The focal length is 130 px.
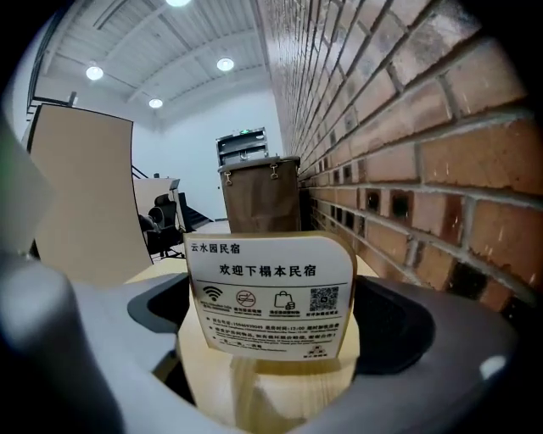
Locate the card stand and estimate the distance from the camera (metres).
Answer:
[270,297], 0.072 metres

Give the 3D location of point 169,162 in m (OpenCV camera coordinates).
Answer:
(-4.389, -2.330, 4.524)

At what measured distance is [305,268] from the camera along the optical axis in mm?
69

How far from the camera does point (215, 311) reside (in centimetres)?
7.9

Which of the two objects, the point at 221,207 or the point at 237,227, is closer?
the point at 237,227

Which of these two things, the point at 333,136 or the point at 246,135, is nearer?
the point at 333,136

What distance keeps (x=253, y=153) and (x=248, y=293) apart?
5036mm

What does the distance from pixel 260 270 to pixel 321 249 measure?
0.038 meters

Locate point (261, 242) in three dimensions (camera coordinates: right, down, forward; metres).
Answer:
(-0.005, 0.015, 0.073)

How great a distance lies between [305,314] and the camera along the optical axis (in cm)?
6.8

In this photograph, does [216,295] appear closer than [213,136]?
Yes

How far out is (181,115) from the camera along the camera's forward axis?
4087 mm

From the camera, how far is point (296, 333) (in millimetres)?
68

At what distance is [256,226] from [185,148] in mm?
5891

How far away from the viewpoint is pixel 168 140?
4.320m

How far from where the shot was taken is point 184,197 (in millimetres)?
3709

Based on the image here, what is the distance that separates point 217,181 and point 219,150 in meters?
1.248

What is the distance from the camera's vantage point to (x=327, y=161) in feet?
1.423
